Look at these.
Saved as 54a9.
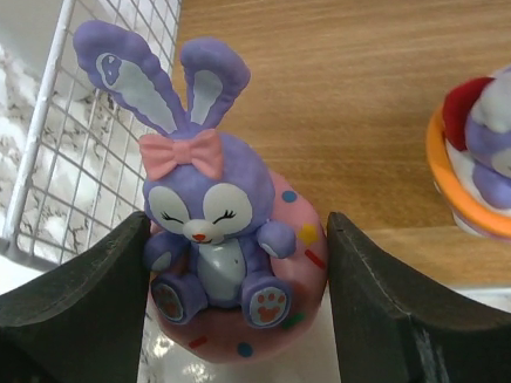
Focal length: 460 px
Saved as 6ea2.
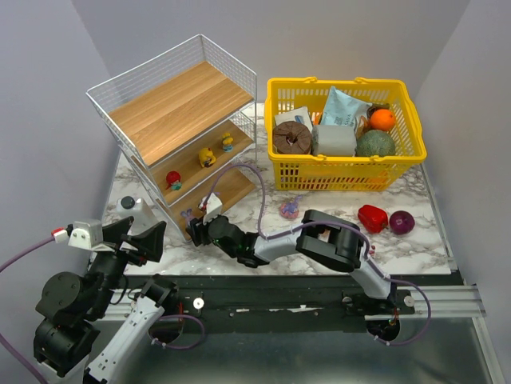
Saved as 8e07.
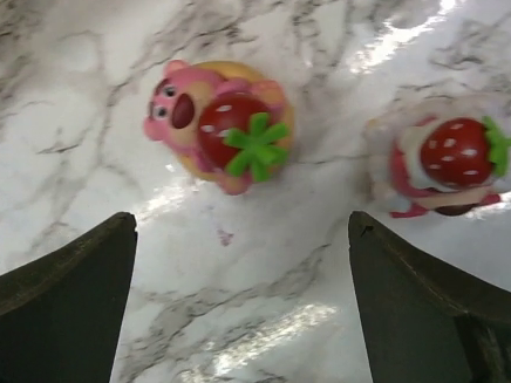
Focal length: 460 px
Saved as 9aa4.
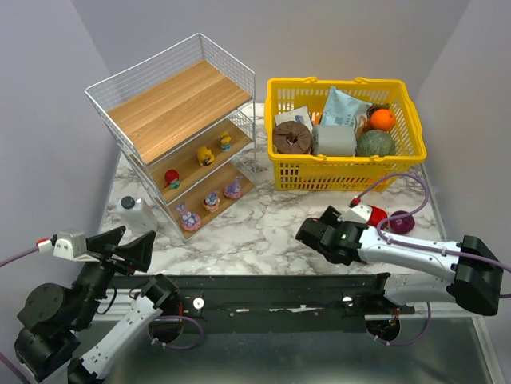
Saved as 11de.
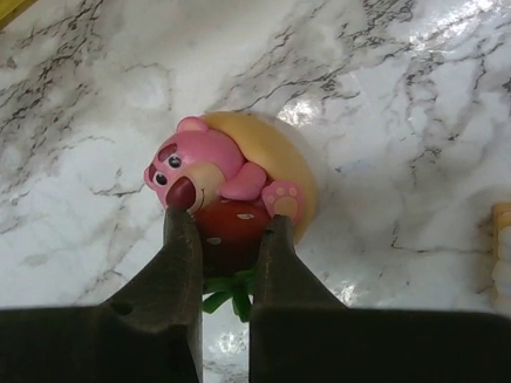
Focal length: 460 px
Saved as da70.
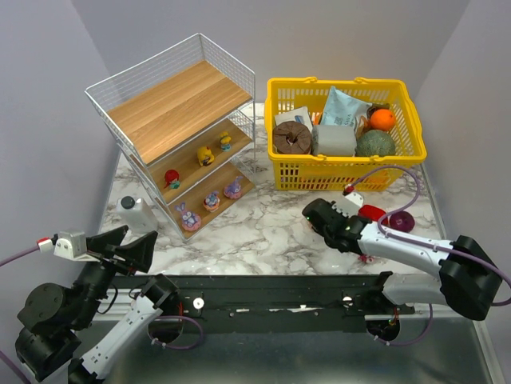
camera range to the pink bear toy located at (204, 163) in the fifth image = 6.0 inches.
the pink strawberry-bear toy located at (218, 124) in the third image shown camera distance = 6.2 inches.
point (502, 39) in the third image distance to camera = 7.1 inches.
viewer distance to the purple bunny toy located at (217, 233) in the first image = 4.9 inches.
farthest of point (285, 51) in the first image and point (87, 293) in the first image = Point (285, 51) in the first image.
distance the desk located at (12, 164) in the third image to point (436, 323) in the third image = 9.2 inches.
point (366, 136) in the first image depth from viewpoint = 7.1 inches.
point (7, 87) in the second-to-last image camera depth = 8.9 inches.
